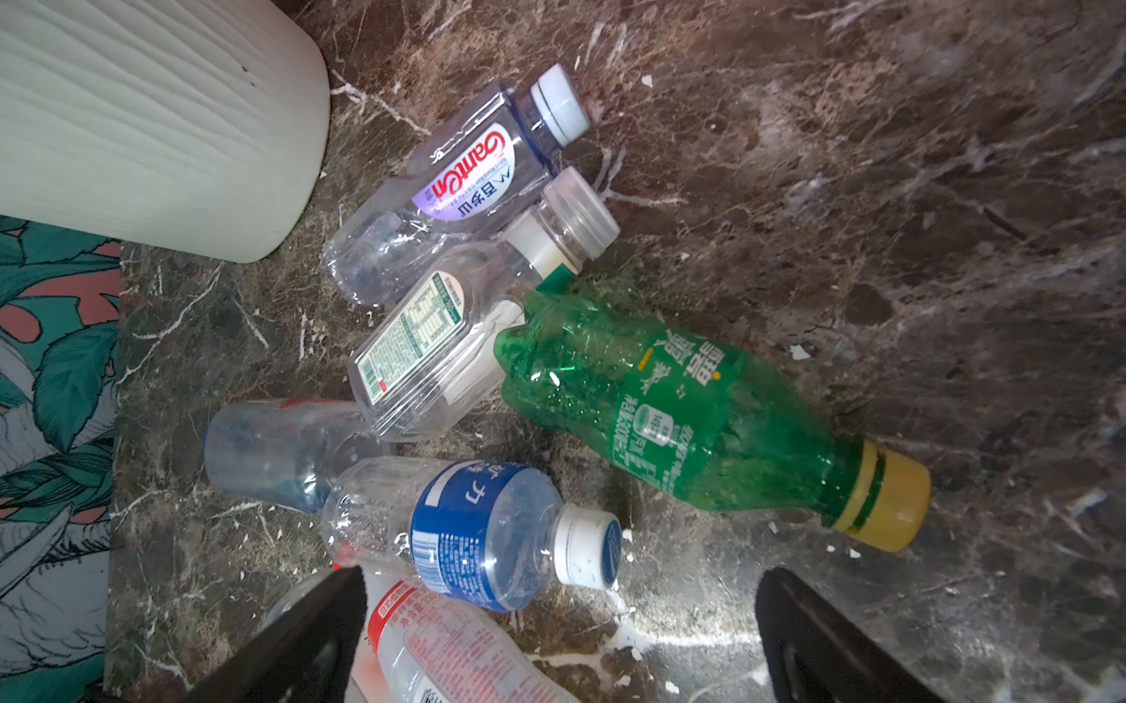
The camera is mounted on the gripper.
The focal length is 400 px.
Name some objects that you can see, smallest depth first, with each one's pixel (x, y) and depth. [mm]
- green plastic bottle: [711, 425], 132 mm
- clear plastic bottle: [490, 535], 168 mm
- clear plastic bottle: [428, 647], 194 mm
- clear plastic bottle: [431, 360], 194 mm
- clear plastic bottle: [492, 160], 199 mm
- clear plastic bottle: [288, 453], 232 mm
- white ribbed pot: [195, 126], 273 mm

